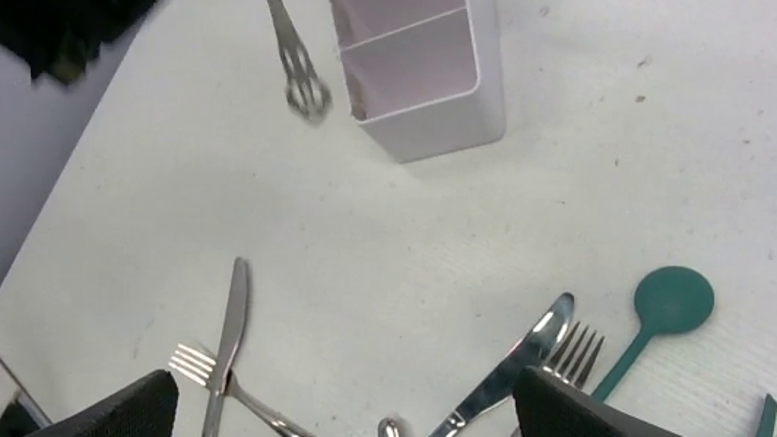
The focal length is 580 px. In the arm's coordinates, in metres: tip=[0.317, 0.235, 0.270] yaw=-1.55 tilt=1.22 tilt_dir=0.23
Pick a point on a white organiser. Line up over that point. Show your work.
White organiser: pixel (414, 0)
Where the gripper would land: (545, 426)
Error right in the image ≈ -0.053 m
Error up in the image ≈ 0.301 m
Image right, in the arm's axes = (cos(yaw), sin(yaw)) = (cos(-1.55), sin(-1.55)) = (0.021, -1.000)
Image up, in the arm's axes = (-sin(yaw), cos(yaw)) = (1.000, 0.021)
Move = error right · image right + error up · image up = -0.053 · (0.021, -1.000) + 0.301 · (1.000, 0.021) = (0.300, 0.059) m
Target = tip + move = (0.317, 0.235) + (0.300, 0.059) = (0.617, 0.294) m
Length of the move = √(0.300² + 0.059²) = 0.306 m
Lined up before moving (within 0.02 m)? 0.306 ≥ 0.02, so no
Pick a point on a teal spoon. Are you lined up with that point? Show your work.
Teal spoon: pixel (672, 300)
Where the gripper would land: (545, 426)
Error right in the image ≈ 0.083 m
Error up in the image ≈ 0.071 m
Image right, in the arm's axes = (cos(yaw), sin(yaw)) = (cos(-1.55), sin(-1.55)) = (0.021, -1.000)
Image up, in the arm's axes = (-sin(yaw), cos(yaw)) = (1.000, 0.021)
Move = error right · image right + error up · image up = 0.083 · (0.021, -1.000) + 0.071 · (1.000, 0.021) = (0.073, -0.082) m
Target = tip + move = (0.317, 0.235) + (0.073, -0.082) = (0.390, 0.153) m
Length of the move = √(0.073² + (-0.082)²) = 0.110 m
Lined up (within 0.02 m)? 0.110 ≥ 0.02, so no
